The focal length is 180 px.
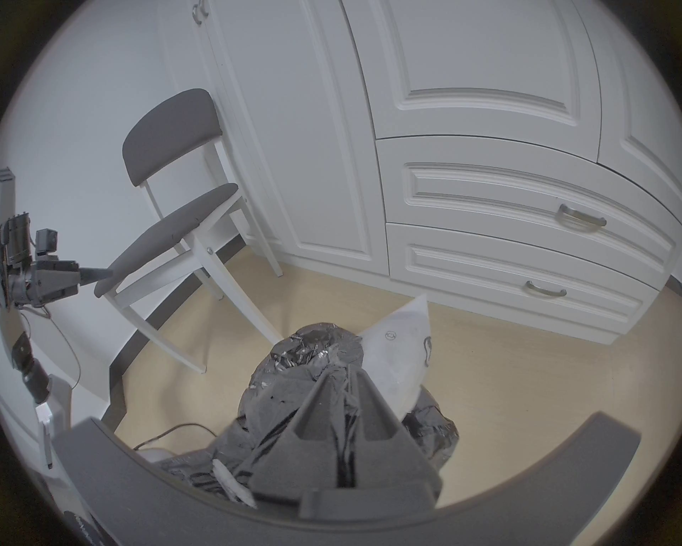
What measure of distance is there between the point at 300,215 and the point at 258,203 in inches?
8.08

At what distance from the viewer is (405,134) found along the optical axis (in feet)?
0.864

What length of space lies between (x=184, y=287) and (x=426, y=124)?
3.962 ft

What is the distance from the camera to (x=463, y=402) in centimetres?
31.2

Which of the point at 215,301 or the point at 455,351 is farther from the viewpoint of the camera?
the point at 215,301

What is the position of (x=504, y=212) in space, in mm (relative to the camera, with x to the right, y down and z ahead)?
(295, -111, 253)

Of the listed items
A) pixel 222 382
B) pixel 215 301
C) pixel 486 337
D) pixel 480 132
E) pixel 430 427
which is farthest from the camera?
pixel 215 301

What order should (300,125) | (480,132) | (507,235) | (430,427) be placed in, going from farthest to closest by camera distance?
(300,125) → (507,235) → (480,132) → (430,427)

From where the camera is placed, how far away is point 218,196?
14.16 inches

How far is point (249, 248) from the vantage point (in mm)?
1089

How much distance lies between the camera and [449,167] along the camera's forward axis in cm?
26.3

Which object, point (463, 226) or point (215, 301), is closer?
point (463, 226)

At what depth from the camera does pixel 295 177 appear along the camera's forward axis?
0.457m

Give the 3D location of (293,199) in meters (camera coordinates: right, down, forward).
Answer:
(-0.143, -0.224, 0.522)

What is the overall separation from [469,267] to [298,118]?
0.508 meters

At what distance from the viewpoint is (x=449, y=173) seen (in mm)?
270

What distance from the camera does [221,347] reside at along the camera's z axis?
57.3 centimetres

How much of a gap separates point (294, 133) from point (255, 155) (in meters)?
0.179

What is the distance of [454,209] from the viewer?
1.015 feet

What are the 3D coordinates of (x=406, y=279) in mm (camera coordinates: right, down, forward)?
(186, 17, 504)

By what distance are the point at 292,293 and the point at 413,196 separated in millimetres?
546

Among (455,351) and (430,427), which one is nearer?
(430,427)

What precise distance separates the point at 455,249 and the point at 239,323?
74.3 cm
